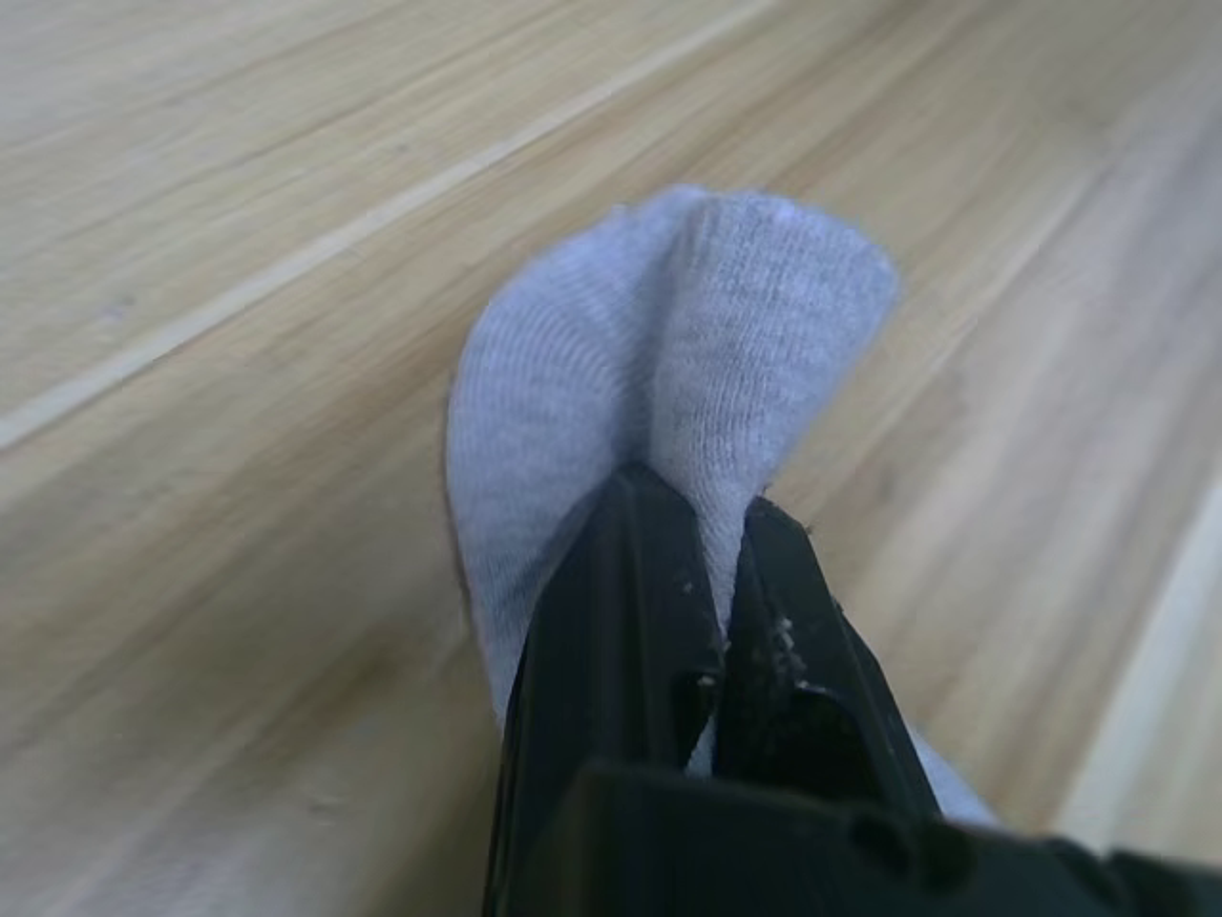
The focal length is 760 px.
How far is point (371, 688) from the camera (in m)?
0.10
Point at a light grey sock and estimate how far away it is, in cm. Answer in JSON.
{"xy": [673, 371], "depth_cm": 8.7}
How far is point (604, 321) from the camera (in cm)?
9.9
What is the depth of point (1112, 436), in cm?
15.0
